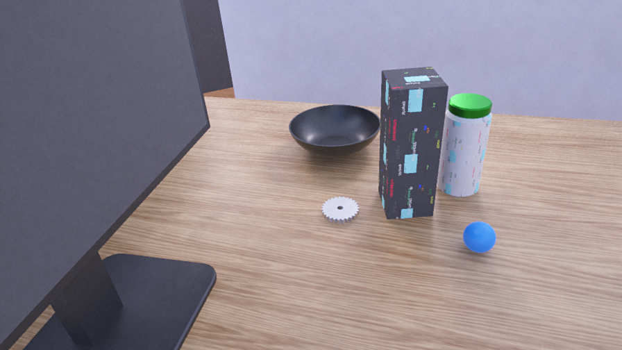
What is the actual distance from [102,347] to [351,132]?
1.811 feet

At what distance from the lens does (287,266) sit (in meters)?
0.544

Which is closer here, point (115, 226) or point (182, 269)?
point (115, 226)

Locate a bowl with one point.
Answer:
(334, 130)

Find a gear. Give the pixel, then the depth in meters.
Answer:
(340,210), 0.622 meters

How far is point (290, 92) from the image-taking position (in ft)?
4.089

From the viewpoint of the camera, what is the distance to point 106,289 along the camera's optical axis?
1.519 ft

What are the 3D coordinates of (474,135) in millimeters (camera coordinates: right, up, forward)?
(225, 55, 575)

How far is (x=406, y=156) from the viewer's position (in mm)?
550

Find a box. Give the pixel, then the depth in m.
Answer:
(410, 140), 0.537 m

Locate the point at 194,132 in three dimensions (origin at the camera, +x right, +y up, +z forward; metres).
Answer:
(-0.170, 0.062, 0.609)

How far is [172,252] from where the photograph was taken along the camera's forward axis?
0.581 meters

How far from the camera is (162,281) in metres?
0.523

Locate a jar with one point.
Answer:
(464, 144)

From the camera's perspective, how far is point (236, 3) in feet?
3.759

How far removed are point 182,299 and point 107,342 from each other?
0.088 metres

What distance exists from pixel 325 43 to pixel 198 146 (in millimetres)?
499

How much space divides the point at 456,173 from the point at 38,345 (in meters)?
0.567

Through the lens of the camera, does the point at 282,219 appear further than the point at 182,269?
Yes

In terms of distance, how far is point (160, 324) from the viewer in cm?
46.8
